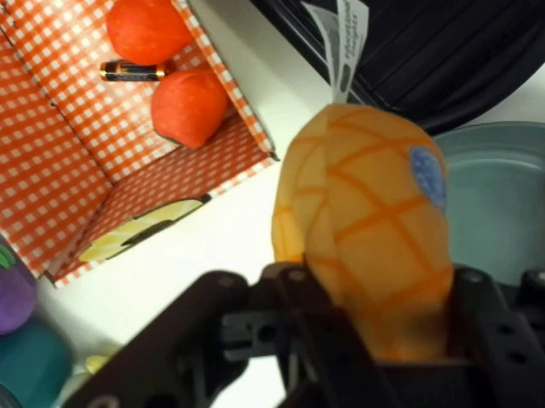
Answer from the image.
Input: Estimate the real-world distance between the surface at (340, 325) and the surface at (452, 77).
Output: Approximately 27.2 cm.
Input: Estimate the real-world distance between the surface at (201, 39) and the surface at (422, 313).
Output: Approximately 18.4 cm.
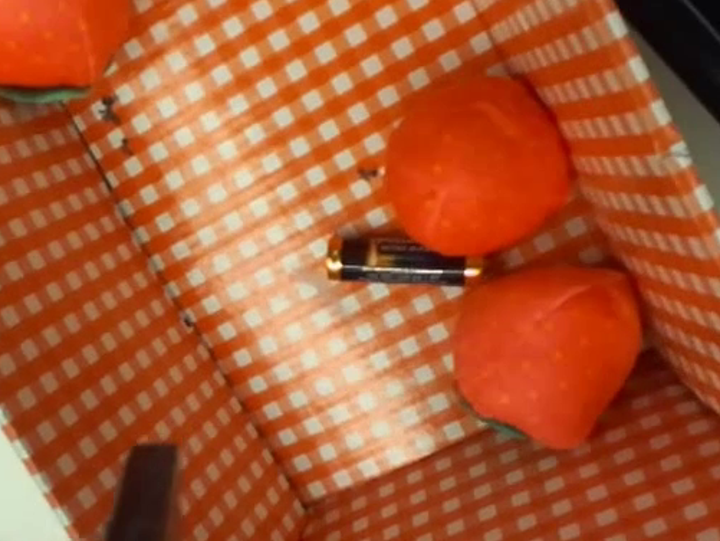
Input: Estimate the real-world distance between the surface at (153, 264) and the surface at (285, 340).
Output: Approximately 5.2 cm.
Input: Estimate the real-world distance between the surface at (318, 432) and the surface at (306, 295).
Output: Approximately 4.8 cm.
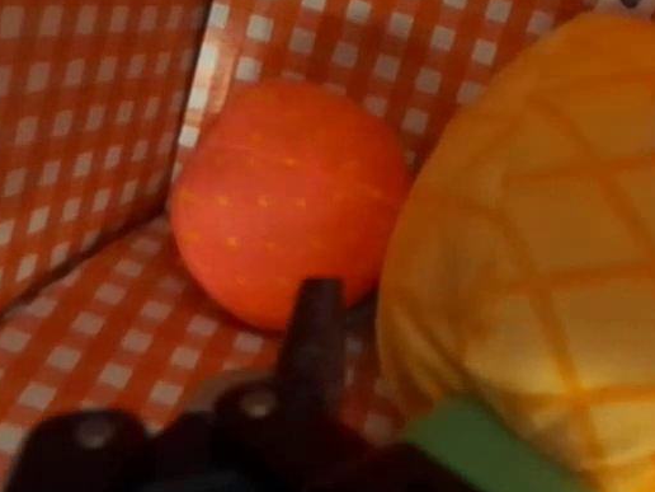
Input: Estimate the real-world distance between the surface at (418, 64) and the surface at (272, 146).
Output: Approximately 5.3 cm.
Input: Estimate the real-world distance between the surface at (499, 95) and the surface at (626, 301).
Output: Approximately 5.0 cm.
